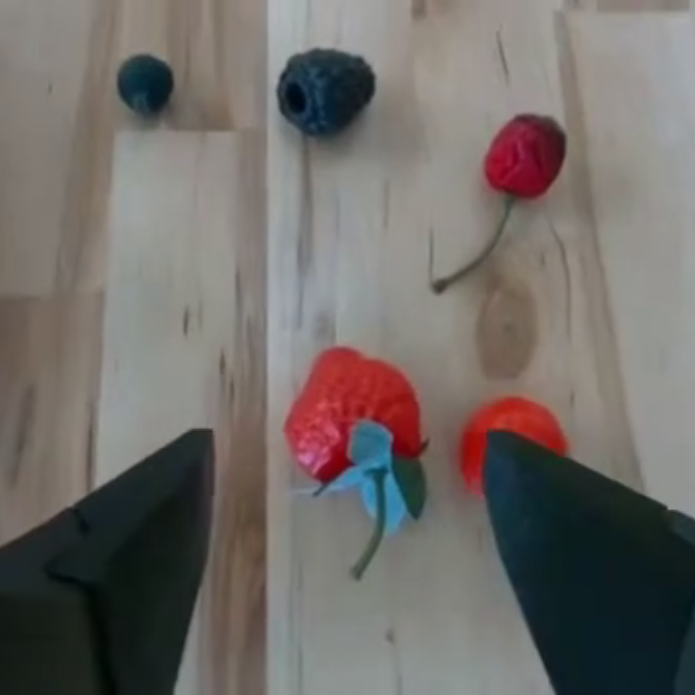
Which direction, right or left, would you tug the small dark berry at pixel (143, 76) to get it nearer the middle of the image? right
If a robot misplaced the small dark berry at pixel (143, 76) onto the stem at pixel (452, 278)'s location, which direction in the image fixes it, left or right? left
